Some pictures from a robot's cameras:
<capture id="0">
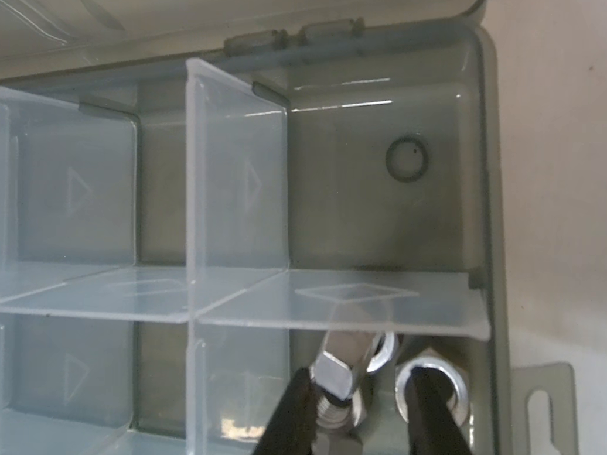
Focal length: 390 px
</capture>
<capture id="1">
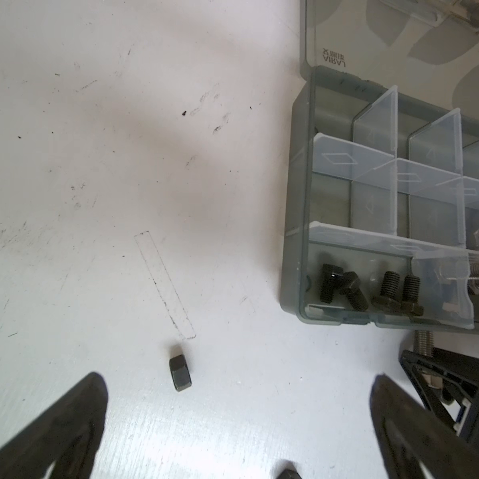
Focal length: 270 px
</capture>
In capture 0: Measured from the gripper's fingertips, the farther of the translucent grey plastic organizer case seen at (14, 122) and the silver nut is the translucent grey plastic organizer case.
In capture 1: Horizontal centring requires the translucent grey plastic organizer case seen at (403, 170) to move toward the left.
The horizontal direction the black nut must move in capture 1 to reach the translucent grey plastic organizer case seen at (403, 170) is right.
